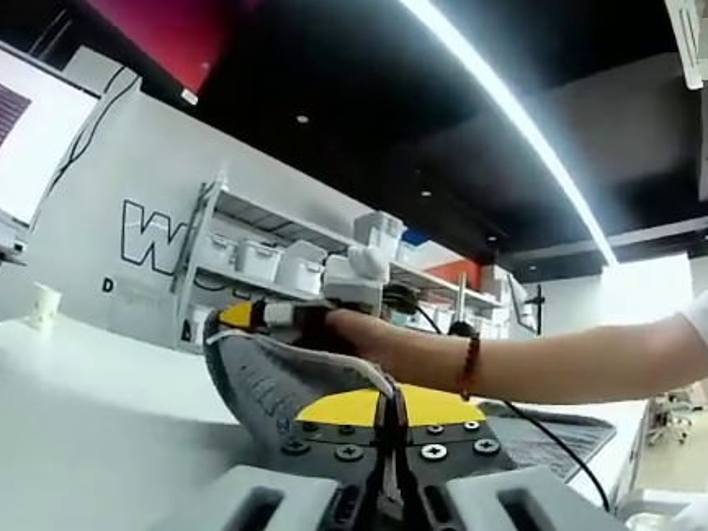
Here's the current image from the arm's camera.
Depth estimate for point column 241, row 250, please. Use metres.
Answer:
2.492 metres
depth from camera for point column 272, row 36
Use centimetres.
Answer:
214.3 centimetres
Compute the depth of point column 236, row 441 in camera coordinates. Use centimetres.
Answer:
31.4 centimetres
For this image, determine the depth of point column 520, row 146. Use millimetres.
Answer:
2942 millimetres
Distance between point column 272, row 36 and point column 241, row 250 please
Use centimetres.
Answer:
164.6 centimetres
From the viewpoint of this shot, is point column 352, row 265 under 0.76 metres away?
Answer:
Yep
